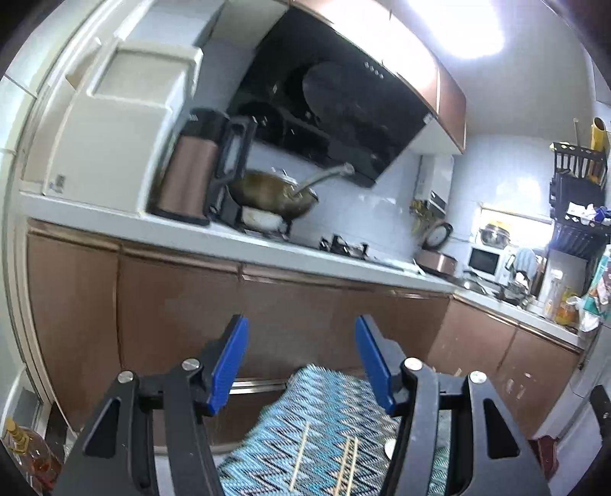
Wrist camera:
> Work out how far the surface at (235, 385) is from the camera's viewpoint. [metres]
0.545
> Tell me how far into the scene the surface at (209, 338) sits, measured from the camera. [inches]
18.9
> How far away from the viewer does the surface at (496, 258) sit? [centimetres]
126.3
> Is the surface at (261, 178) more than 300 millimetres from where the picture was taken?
yes
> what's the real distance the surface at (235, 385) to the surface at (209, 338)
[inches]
6.9
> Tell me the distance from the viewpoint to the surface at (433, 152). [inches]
53.6
